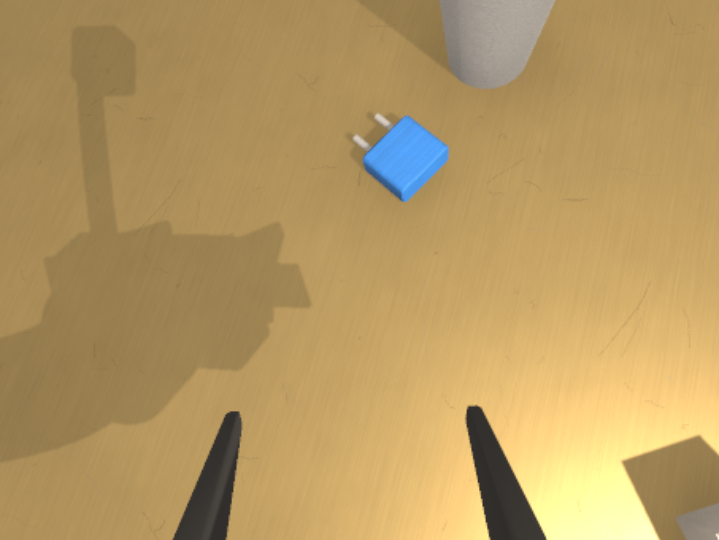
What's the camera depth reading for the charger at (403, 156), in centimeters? 29.4 centimeters
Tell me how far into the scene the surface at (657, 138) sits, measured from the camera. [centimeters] 29.4 centimeters
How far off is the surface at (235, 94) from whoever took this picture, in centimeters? 34.5 centimeters
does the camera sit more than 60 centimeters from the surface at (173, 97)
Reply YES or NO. NO
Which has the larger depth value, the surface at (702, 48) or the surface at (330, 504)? the surface at (702, 48)
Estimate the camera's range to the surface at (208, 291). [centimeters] 30.8 centimeters
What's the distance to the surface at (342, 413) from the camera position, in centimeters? 27.6 centimeters
